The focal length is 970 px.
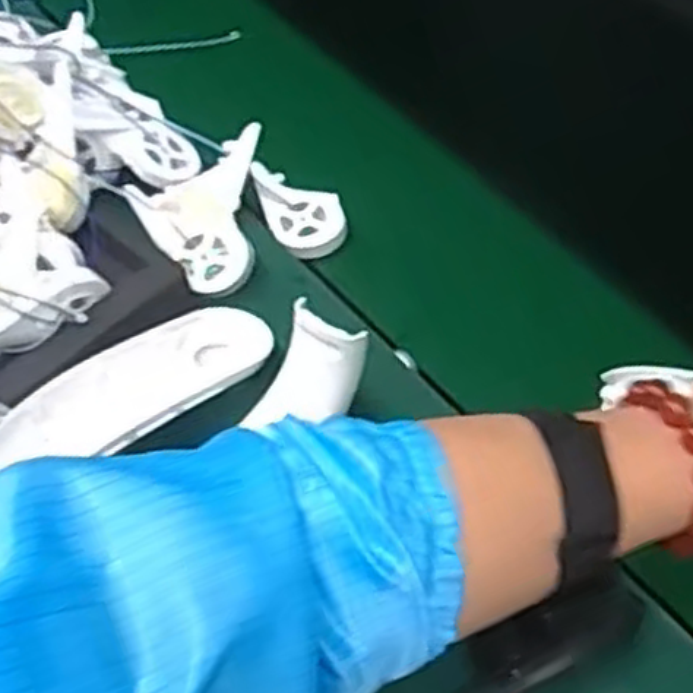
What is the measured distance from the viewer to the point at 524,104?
1.590 m

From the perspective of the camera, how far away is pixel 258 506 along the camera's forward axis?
29.7 cm

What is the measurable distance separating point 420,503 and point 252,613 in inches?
2.88

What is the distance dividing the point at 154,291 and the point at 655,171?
3.347 ft

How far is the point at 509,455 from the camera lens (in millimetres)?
351

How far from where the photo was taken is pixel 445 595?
0.327m

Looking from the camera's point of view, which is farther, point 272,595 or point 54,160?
point 54,160

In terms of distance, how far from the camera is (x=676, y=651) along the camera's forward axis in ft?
1.405

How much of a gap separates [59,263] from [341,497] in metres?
0.287

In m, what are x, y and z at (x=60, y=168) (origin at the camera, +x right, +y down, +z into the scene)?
(-0.156, -0.099, 0.581)

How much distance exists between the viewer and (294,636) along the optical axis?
0.921 feet

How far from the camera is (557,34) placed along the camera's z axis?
1542mm

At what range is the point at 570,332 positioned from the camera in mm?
773

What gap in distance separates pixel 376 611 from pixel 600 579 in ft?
0.360

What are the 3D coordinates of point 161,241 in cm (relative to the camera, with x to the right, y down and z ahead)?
(-10.2, -5.9, 57.9)

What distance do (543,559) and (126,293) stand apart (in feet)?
0.971

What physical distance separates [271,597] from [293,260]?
347mm

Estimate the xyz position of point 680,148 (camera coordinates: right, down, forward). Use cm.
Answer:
(48.4, -28.8, 135.4)

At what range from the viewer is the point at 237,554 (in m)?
0.284
